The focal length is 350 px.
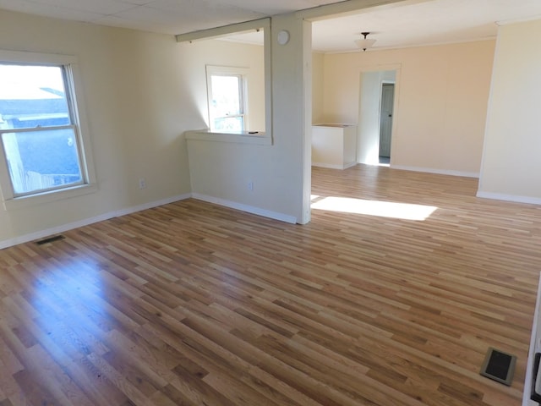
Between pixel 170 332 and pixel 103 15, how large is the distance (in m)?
3.37

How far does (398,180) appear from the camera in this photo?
647 cm

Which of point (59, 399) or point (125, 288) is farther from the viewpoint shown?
point (125, 288)

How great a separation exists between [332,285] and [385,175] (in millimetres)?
4557

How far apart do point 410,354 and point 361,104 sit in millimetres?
6697

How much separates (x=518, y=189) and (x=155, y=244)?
5.03m

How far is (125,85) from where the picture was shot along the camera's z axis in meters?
4.54

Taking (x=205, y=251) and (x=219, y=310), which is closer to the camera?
(x=219, y=310)

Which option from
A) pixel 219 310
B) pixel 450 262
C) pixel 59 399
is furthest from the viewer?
pixel 450 262

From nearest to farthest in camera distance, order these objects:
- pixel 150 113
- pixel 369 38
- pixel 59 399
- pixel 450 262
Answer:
pixel 59 399 → pixel 450 262 → pixel 150 113 → pixel 369 38

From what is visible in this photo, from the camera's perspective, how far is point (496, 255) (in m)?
3.36

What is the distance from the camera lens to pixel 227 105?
614cm

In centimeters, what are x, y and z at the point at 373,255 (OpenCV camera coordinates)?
(101, 51, 342)

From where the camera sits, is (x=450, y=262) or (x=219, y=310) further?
(x=450, y=262)

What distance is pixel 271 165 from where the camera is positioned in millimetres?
4426

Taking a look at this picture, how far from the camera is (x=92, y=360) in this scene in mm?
2090

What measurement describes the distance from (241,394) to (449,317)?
5.04ft

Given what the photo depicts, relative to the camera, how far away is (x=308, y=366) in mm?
2004

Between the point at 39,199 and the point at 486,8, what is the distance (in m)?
5.48

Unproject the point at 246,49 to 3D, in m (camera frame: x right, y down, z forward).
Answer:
(-0.42, -2.71, 6.14)

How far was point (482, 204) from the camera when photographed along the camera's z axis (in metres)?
4.98

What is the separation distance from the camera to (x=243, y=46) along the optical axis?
238 inches

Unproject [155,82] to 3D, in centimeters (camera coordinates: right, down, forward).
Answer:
(-160, -167, 484)
